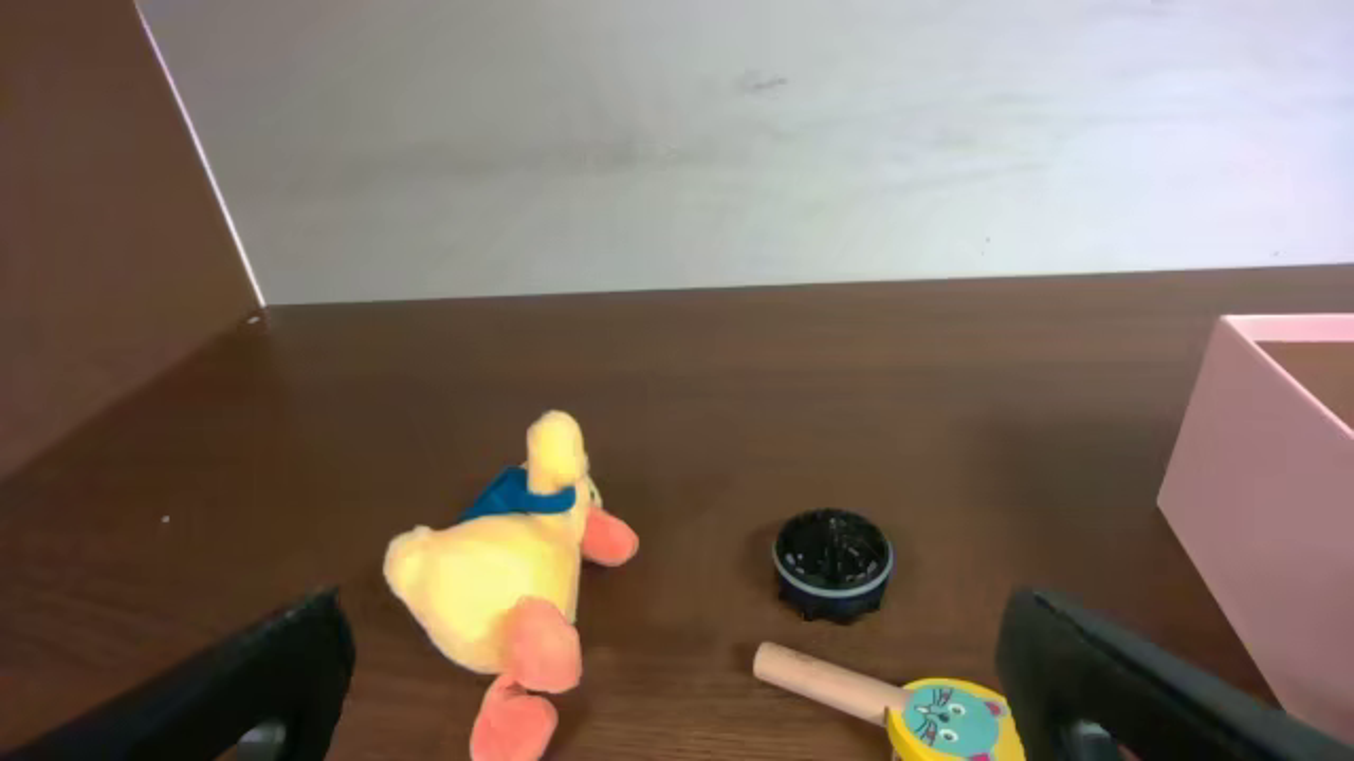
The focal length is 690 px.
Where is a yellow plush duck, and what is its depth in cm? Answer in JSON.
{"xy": [481, 573], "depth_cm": 26.7}
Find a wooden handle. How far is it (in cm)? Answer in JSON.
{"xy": [788, 669], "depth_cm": 26.9}
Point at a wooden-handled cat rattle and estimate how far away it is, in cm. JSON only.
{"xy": [942, 717], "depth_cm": 23.8}
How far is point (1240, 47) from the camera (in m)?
0.482
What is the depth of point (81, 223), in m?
0.534
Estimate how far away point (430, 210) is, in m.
0.635
